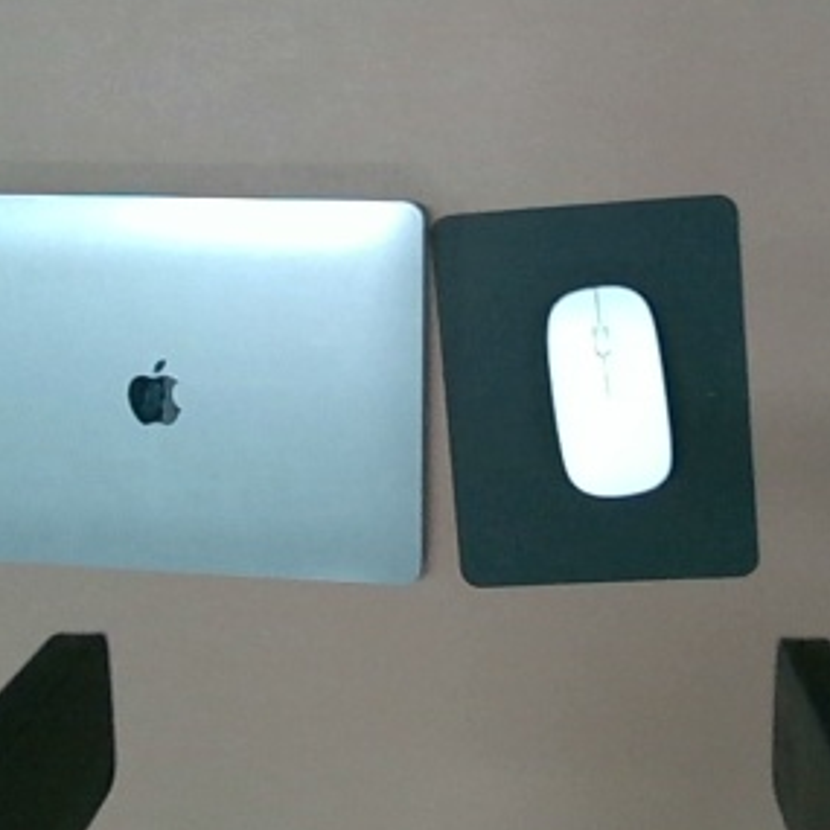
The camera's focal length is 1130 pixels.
(1) Suppose a toy car drives from the mouse straight to the photo's left side. Does it have to cross the middle of the photo?
Solution: Yes
(2) Suppose the mouse and the laptop traded containers that were each made to measure. Which would end up with spare room, the mouse or the laptop?
Solution: The mouse
(3) Which is more likely to get stuck when fed through a small hole, the mouse or the laptop?
Solution: The laptop
(4) Would turning the camera to the right make the mouse drift toward the edge of the frame?
Solution: No
(5) Would swinging the camera left bring the laptop closer to the middle of the image?
Solution: Yes
